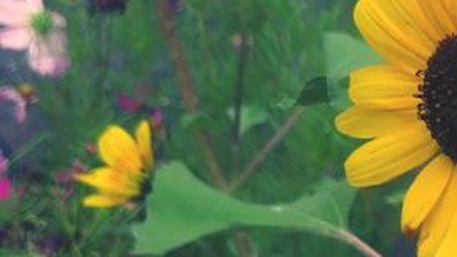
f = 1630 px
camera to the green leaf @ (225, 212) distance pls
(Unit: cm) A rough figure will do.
Roughly 30 centimetres.
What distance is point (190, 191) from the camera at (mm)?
About 305 millimetres from the camera.
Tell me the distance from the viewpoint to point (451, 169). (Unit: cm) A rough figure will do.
Point (451, 169) sits about 31 centimetres away.
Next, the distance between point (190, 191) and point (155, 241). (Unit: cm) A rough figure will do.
Estimated: 2 centimetres.
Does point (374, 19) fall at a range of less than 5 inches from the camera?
No.
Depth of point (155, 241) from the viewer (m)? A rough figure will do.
Depth: 0.29 metres.
